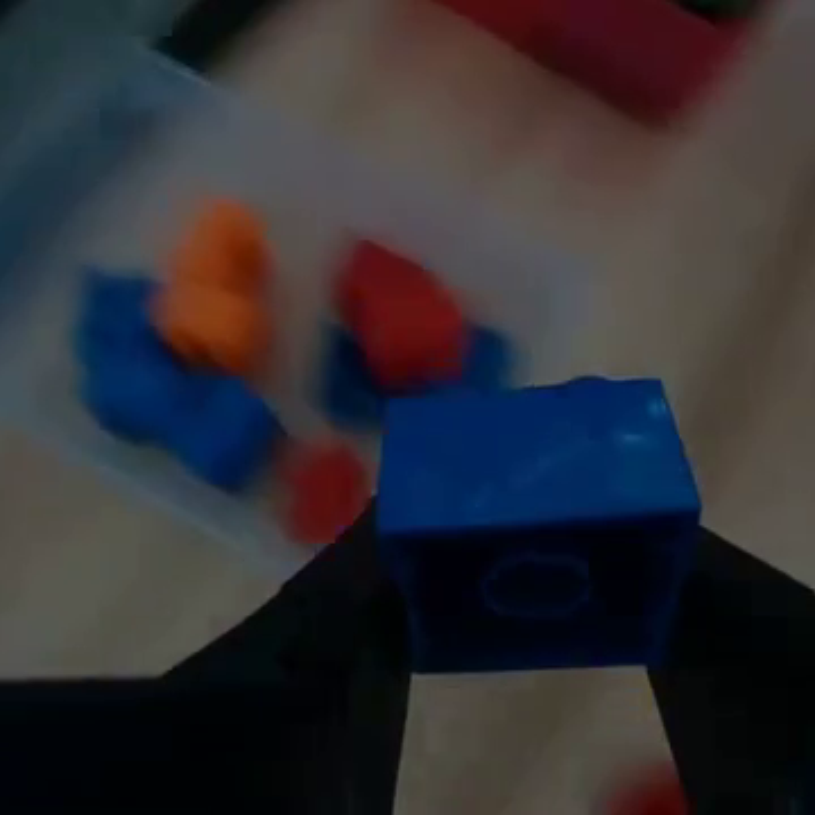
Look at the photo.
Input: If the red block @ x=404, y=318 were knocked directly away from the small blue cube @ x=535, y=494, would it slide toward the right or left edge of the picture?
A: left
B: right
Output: A: left
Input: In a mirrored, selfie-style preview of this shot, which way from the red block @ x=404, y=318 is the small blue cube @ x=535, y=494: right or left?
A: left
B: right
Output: A: left
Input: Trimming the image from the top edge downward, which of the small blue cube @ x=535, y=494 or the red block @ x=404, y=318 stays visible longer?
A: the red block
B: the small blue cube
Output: B: the small blue cube
